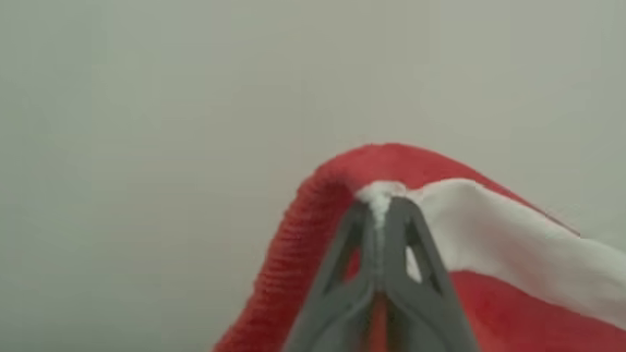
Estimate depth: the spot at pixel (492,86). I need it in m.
Around 0.347 m.
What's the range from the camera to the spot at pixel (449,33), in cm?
Around 32.1 cm.
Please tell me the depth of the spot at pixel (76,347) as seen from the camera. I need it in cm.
Around 36.5 cm.
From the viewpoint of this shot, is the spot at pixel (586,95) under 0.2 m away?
No.
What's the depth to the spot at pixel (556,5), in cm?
Around 33.1 cm.
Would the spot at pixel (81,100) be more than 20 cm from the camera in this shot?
Yes.
